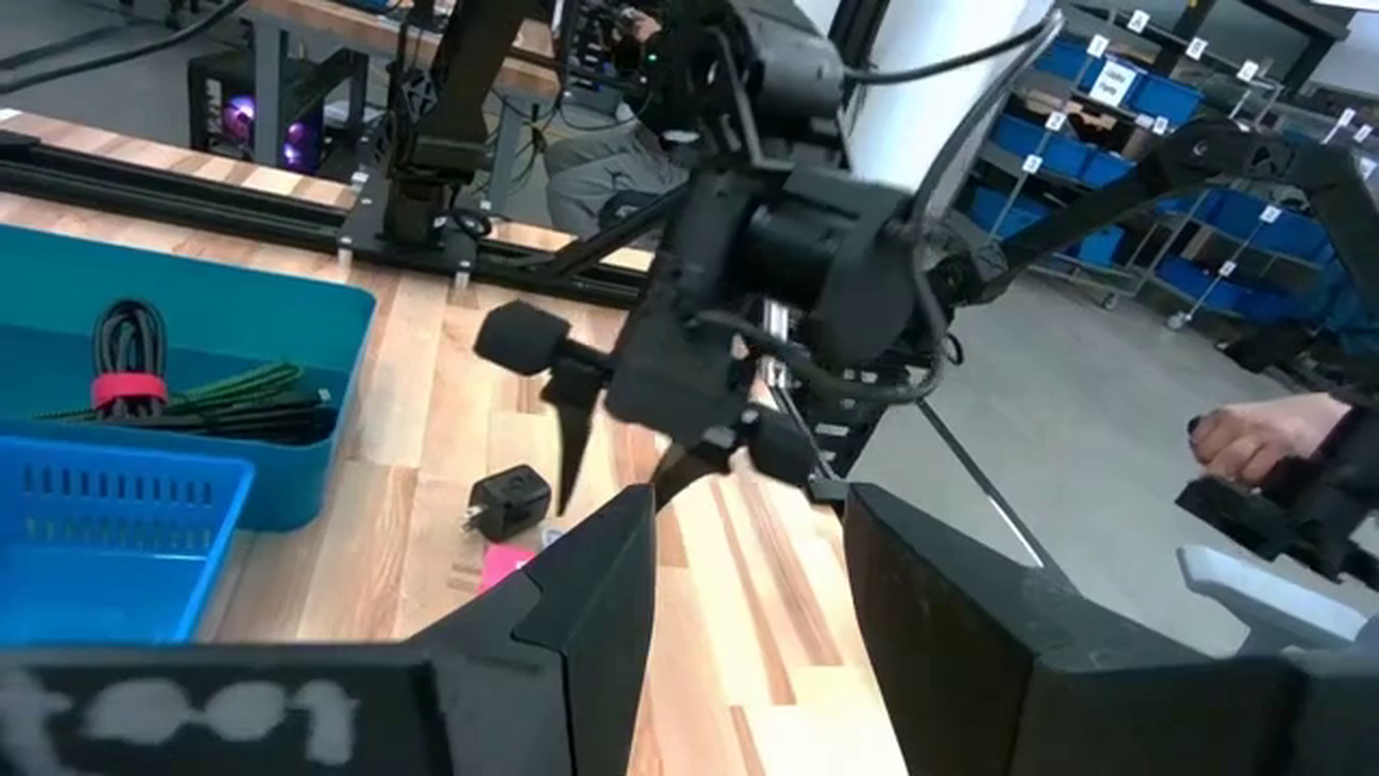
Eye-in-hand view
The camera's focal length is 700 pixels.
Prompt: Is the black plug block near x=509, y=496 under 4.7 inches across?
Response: yes

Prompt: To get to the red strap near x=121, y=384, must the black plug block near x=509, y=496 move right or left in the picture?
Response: left

